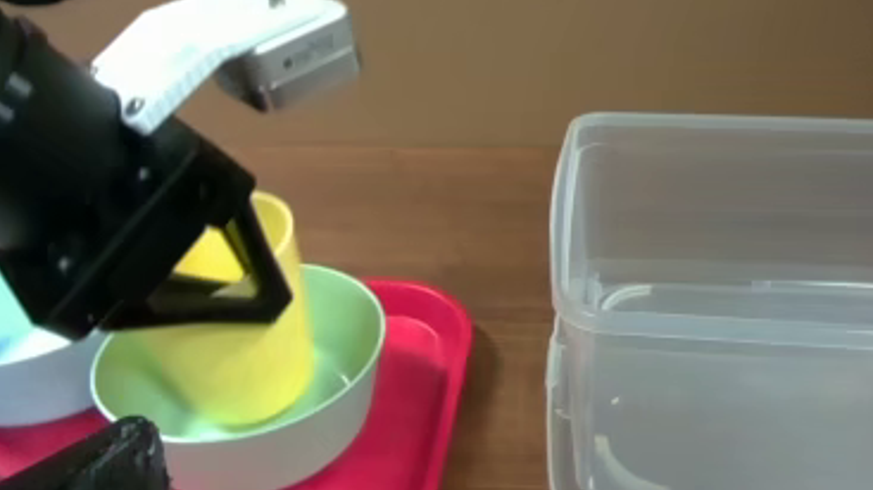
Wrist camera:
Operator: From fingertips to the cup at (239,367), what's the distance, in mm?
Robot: ~248 millimeters
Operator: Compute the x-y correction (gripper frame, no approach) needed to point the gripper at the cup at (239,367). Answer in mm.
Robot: 120 millimeters left, 128 millimeters down
